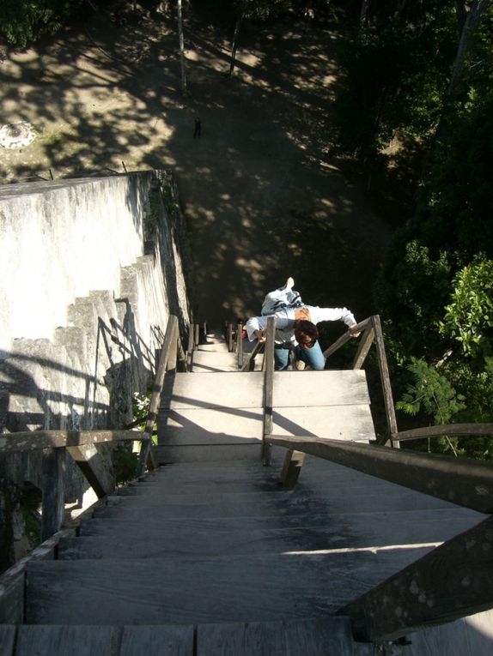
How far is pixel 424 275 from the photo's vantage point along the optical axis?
7758 millimetres

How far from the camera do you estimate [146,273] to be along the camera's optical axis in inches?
309

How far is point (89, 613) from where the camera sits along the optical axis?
1546mm

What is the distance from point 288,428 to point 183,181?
12.2 metres

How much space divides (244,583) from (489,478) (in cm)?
107

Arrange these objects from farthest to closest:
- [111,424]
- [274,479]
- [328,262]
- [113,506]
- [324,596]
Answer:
[328,262]
[111,424]
[274,479]
[113,506]
[324,596]

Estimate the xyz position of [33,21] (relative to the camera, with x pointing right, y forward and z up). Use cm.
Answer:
(-696, 1591, 1004)

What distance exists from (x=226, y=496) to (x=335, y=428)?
1.92 m

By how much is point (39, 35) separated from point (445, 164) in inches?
655

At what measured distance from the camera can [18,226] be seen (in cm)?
387

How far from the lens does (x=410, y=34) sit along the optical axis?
13.2 meters

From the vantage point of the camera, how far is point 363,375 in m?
4.93

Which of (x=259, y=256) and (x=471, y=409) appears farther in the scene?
(x=259, y=256)

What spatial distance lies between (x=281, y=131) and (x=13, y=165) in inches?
343

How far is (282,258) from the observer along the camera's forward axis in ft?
48.1

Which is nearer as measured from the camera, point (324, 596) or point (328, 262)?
point (324, 596)

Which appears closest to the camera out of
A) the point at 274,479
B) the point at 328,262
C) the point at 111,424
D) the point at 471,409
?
the point at 274,479

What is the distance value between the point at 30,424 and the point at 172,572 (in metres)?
2.13

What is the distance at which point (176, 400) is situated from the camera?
16.0 ft

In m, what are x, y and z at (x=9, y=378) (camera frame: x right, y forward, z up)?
(-1.69, 3.45, -0.36)

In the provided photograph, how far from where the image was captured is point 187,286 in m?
14.2

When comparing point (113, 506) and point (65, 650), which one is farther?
point (113, 506)

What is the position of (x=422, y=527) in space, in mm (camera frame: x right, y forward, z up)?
(744, 2059, -848)
